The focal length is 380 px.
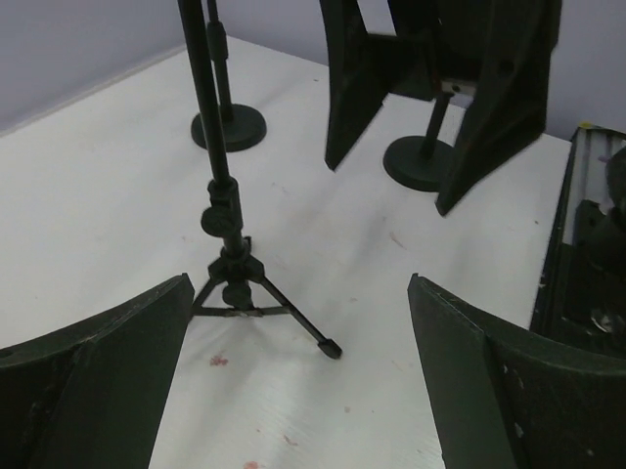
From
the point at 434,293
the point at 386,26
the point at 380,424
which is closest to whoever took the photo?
the point at 434,293

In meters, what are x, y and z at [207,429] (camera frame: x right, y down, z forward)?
(-0.084, 0.149, 0.296)

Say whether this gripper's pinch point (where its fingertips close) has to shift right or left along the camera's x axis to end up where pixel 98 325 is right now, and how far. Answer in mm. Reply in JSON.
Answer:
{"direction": "left", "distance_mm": 48}

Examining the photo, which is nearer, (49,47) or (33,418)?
(33,418)

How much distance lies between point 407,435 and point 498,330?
251 millimetres

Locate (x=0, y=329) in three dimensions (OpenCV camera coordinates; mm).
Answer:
(-284, 82, 341)

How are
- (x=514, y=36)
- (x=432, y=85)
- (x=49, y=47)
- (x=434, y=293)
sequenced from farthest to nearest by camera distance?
1. (x=49, y=47)
2. (x=432, y=85)
3. (x=514, y=36)
4. (x=434, y=293)

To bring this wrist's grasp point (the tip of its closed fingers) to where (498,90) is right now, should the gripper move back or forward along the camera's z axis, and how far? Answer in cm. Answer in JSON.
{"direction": "forward", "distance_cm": 3.7}

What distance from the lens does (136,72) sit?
0.67 m

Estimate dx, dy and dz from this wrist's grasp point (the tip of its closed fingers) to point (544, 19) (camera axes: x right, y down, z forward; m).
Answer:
(0.109, -0.117, 0.020)

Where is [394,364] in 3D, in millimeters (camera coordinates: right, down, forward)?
(70, 112, 340)

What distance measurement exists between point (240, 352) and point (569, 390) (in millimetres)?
312

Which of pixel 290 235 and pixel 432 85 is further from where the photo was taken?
pixel 290 235

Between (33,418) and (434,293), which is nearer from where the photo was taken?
(33,418)

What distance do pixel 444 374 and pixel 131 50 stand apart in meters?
0.77

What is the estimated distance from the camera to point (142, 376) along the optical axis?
0.11 meters

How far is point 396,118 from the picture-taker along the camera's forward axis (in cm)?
61.4

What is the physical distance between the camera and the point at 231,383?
0.32 m

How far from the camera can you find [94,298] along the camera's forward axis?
36.8cm

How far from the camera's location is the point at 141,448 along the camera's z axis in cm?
10.7

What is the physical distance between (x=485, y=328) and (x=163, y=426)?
28.7cm

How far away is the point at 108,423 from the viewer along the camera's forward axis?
0.09 metres

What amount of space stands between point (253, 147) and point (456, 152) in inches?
15.10

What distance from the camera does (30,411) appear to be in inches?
2.58

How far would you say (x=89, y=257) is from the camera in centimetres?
39.9

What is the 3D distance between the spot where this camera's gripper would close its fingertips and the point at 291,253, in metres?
0.27

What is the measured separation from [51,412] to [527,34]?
8.42 inches
